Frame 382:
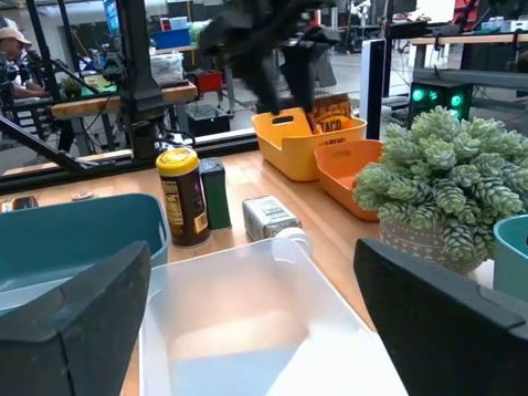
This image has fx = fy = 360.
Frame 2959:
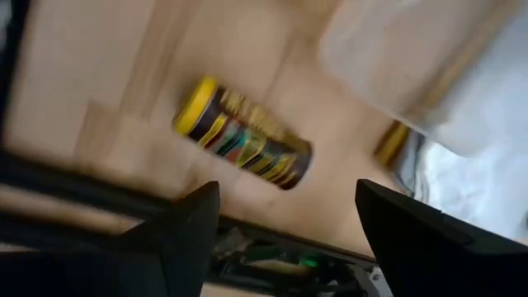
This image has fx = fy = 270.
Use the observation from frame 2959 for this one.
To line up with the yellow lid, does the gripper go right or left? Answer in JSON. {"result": "left"}
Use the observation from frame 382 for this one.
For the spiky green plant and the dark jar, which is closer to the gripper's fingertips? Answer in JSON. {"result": "spiky green plant"}
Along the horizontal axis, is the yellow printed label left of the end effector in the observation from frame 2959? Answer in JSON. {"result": true}
